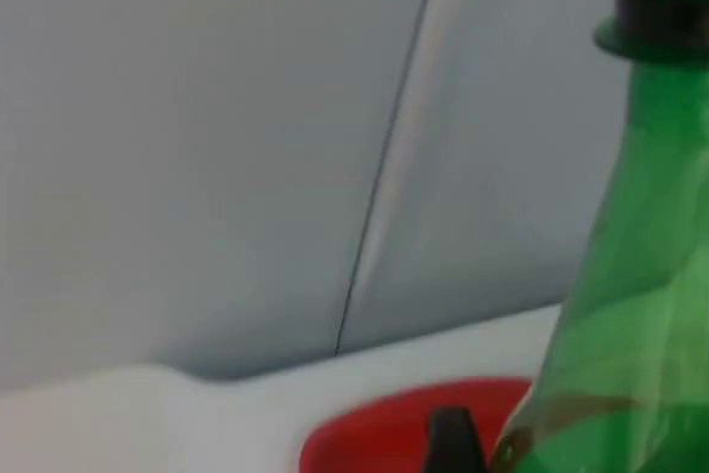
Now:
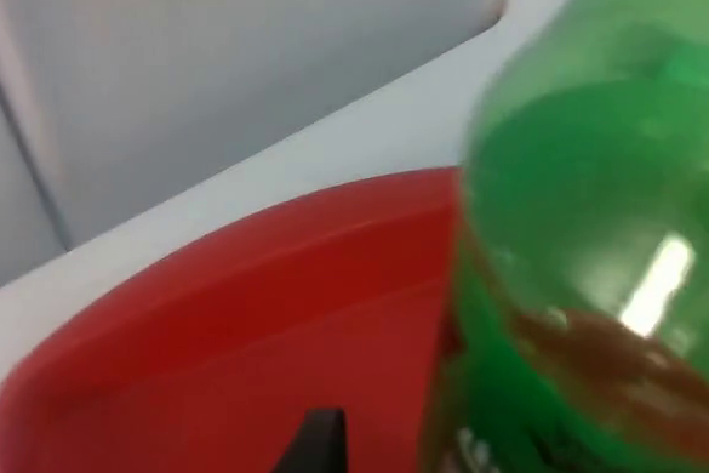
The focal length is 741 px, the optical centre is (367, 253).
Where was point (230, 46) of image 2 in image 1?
[483, 259]
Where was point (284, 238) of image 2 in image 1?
[486, 402]
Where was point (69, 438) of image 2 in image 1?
[345, 471]
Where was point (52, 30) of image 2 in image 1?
[401, 241]
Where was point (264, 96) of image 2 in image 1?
[488, 287]
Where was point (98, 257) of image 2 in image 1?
[371, 365]
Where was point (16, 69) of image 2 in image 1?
[374, 255]
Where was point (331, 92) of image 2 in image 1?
[529, 292]
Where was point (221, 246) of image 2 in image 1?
[450, 394]
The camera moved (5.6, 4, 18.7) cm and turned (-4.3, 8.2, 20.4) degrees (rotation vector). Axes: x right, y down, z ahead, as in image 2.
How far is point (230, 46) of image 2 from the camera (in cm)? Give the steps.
In image 1: (483, 259)
Lens distortion: small
Corrected for the turn = (483, 259) rotated by (4.3, -8.2, -20.4) degrees = (364, 183)
Disparity in y = 183 − 46 = 137 px
Pixels from centre = 183 − 253 = -70 px
Depth = (focal length × move down − pixels from centre × move ahead) ÷ disparity = (741 × 4 − (-70) × 18.7) ÷ 137 = (2964 − (-1309)) ÷ 137 = 4273 ÷ 137 = 31.2 cm
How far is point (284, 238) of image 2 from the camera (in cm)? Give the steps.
In image 1: (486, 402)
Lens distortion: small
Corrected for the turn = (486, 402) rotated by (4.3, -8.2, -20.4) degrees = (414, 313)
Disparity in x = 414 − 284 = 130 px
Pixels from centre = 414 − 367 = 47 px
Depth = (focal length × move right − pixels from centre × move ahead) ÷ disparity = (741 × 5.6 − 47 × 18.7) ÷ 130 = (4149.6 − 878.9) ÷ 130 = 3270.7 ÷ 130 = 25.2 cm
